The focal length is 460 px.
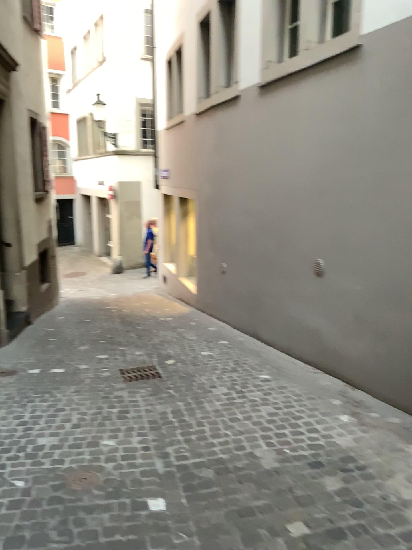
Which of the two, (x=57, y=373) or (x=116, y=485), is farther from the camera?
(x=57, y=373)

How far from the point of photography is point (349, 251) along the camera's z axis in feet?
12.5

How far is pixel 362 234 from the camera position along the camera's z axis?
3.64 meters

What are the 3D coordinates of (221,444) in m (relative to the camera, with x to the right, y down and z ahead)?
(0.10, 1.12, 2.92)

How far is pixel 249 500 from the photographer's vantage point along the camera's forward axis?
7.62 feet

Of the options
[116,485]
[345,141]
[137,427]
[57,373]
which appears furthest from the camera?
[57,373]

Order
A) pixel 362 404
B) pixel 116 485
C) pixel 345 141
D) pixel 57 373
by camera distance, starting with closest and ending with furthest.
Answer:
pixel 116 485
pixel 362 404
pixel 345 141
pixel 57 373

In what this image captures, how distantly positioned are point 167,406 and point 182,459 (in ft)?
2.80

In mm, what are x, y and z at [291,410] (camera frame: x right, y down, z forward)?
(644, 1048, 3412)

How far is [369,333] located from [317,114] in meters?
1.98

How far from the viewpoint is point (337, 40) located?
12.4 ft

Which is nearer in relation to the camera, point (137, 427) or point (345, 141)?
point (137, 427)

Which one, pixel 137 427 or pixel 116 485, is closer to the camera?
pixel 116 485

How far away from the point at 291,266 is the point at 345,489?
2.66 meters

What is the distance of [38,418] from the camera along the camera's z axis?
334 centimetres

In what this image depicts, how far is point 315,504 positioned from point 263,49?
4.45 m

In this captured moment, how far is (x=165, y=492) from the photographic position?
2.42m

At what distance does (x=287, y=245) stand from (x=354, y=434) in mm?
2245

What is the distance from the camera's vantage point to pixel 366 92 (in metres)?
3.49

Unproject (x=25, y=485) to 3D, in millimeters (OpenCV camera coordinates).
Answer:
(-957, 1154, 2451)

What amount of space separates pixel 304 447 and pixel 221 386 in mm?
1241

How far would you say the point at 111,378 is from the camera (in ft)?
14.1

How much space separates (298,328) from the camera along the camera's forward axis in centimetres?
470
